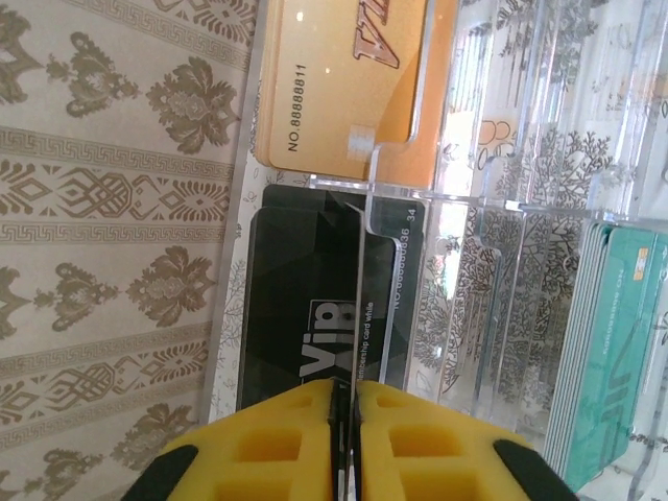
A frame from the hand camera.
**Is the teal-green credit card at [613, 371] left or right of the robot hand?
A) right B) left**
A) right

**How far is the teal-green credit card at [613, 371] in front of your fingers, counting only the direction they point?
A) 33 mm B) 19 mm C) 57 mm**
A) 33 mm

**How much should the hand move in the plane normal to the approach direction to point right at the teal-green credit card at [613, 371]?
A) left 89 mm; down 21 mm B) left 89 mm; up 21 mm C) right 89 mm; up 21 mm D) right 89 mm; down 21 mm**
D) right 89 mm; down 21 mm

